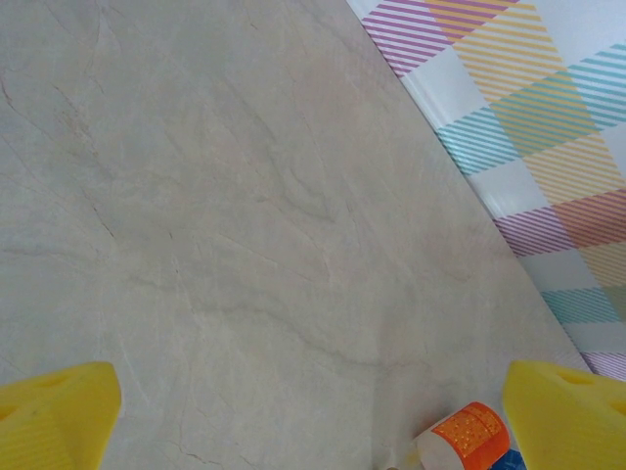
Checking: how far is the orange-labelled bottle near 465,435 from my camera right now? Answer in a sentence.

The orange-labelled bottle near 465,435 lies at roughly 37.5 cm from the camera.

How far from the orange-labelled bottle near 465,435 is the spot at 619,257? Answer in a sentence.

A straight line from the spot at 619,257 to the orange-labelled bottle near 465,435 would be 36.5 cm long.

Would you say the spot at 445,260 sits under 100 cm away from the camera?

Yep

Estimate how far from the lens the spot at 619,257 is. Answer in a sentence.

The distance from the camera to the spot at 619,257 is 53.4 cm.

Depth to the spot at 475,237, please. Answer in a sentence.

The range from the camera to the spot at 475,237 is 54.7 cm.

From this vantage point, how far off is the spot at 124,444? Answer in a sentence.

The spot at 124,444 has a depth from the camera of 24.9 cm.

